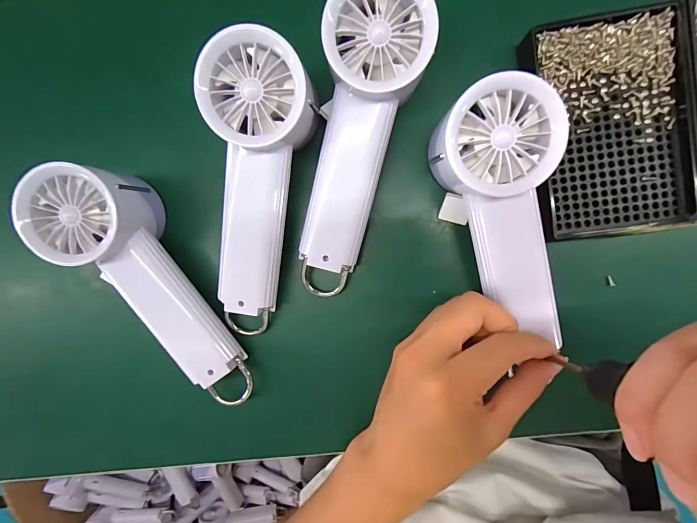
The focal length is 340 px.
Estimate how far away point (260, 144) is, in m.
0.20
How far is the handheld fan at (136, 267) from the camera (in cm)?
24.7
